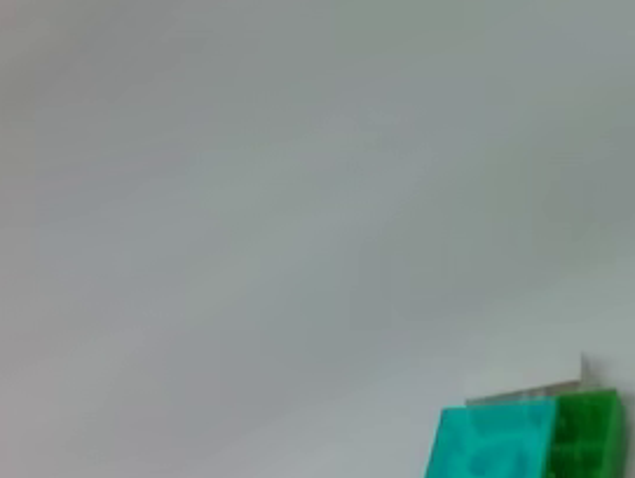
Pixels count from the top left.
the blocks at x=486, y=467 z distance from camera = 33.8 centimetres
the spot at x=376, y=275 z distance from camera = 42.9 centimetres
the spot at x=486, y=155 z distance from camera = 44.4 centimetres
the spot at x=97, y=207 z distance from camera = 53.0 centimetres
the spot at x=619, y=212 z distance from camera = 39.7 centimetres
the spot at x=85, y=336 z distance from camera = 47.8 centimetres
